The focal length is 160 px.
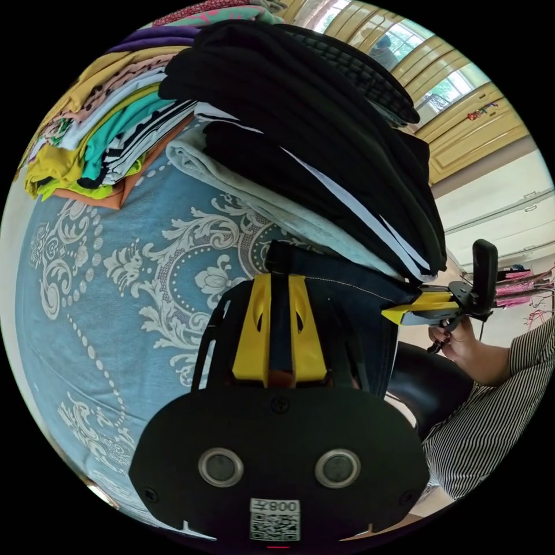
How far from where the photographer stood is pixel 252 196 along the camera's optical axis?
0.176 meters

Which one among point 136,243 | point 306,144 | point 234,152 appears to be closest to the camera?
point 306,144

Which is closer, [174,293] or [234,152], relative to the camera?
[234,152]

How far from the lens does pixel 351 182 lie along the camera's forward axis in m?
0.124

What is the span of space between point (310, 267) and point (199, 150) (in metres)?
0.218

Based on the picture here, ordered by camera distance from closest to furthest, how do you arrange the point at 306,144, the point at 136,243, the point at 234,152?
the point at 306,144
the point at 234,152
the point at 136,243

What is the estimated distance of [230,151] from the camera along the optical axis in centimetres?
14.0

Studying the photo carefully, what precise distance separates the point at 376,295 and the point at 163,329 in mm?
337

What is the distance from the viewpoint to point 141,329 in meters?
0.182

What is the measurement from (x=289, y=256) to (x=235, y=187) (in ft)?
0.406

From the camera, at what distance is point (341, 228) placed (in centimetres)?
19.9

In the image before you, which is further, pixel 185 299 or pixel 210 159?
pixel 185 299

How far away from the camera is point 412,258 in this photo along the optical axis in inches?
7.83

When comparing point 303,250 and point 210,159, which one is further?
point 303,250

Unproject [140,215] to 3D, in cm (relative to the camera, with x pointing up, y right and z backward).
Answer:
(10.8, -22.2, -19.0)

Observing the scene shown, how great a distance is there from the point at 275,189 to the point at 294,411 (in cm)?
19.7

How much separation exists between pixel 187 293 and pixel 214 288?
4.0cm

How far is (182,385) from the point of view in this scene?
0.191m

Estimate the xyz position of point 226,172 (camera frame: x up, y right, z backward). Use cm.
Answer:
(12.8, -6.1, -15.7)

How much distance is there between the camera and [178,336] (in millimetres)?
198

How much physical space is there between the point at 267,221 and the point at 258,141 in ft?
0.424

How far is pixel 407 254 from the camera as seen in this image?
0.639ft

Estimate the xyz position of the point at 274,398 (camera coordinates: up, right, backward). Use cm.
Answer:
(-4.1, -0.2, -4.9)
